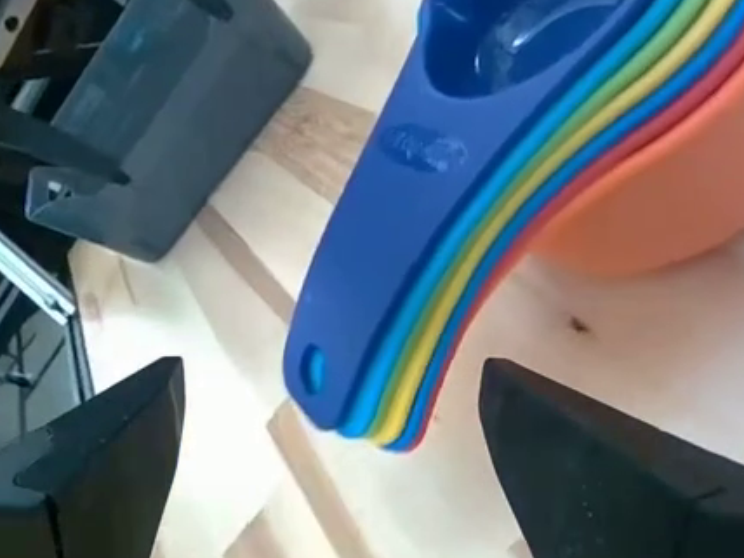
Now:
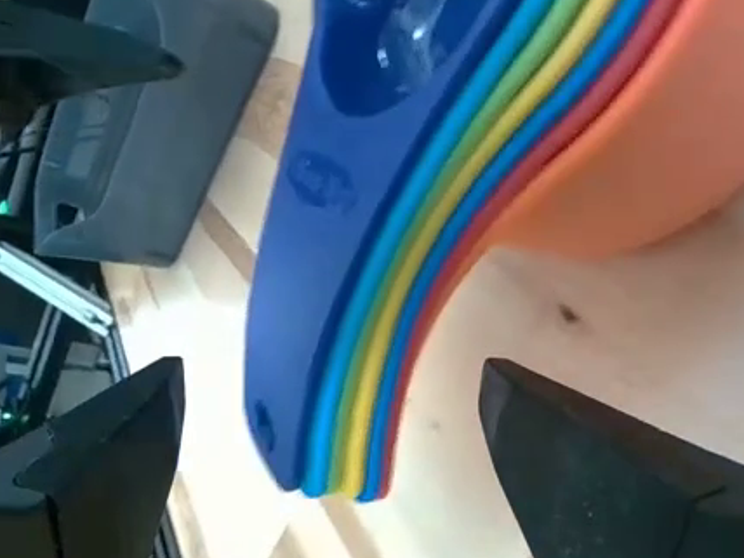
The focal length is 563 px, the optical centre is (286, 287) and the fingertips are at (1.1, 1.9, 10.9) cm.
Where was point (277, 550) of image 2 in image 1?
[244, 536]
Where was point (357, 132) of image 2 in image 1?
[462, 110]
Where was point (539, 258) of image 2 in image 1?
[554, 274]
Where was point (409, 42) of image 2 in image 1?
[505, 53]
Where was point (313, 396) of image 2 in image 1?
[379, 339]
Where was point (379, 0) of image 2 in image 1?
[481, 17]
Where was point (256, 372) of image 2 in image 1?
[313, 322]
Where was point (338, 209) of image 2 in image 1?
[437, 171]
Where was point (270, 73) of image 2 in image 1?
[295, 100]
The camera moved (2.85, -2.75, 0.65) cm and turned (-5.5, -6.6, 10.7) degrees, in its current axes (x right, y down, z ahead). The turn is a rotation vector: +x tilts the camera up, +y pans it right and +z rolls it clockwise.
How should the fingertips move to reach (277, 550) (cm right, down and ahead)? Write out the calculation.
In image 1: (244, 536)
Lens distortion: small
With the camera's turn undone = (244, 536) rotated by (5.5, 6.6, -10.7) degrees = (349, 472)
Disparity in y = 472 − 550 = -78 px
Pixels from centre = 472 − 287 = 185 px
Depth = (focal length × move down − pixels from centre × move ahead) / disparity = (563 × (-2.75) − 185 × 0.65) / (-78) = (-1548.25 − 120.25) / (-78) = -1668.5 / (-78) = 21.4 cm
Right of the camera = (x − centre x) × depth / focal length = (277 − 286) × 21.4 / 563 = -0.3 cm
Down from the camera = (y − centre y) × depth / focal length = (550 − 287) × 21.4 / 563 = 10.0 cm
Offset = (right, down, depth) − fingertips = (-0.3, 10.0, 21.4) − (1.1, 1.9, 10.9) = (-1.4, 8.1, 10.5) cm
Between the fingers? no
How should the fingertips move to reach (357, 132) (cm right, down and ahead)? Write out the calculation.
In image 1: (462, 110)
Lens distortion: small
With the camera's turn undone = (462, 110) rotated by (5.5, 6.6, -10.7) degrees = (500, 1)
Disparity in x = 500 − 357 = 143 px
Pixels from centre = 500 − 286 = 214 px
Depth = (focal length × move right − pixels from centre × move ahead) / disparity = (563 × 2.85 − 214 × 0.65) / 143 = (1604.55 − 139.1) / 143 = 1465.45 / 143 = 10.2 cm
Right of the camera = (x − centre x) × depth / focal length = (357 − 286) × 10.2 / 563 = 1.3 cm
Down from the camera = (y − centre y) × depth / focal length = (132 − 287) × 10.2 / 563 = -2.8 cm
Offset = (right, down, depth) − fingertips = (1.3, -2.8, 10.2) − (1.1, 1.9, 10.9) = (0.2, -4.7, -0.7) cm
Between the fingers? no
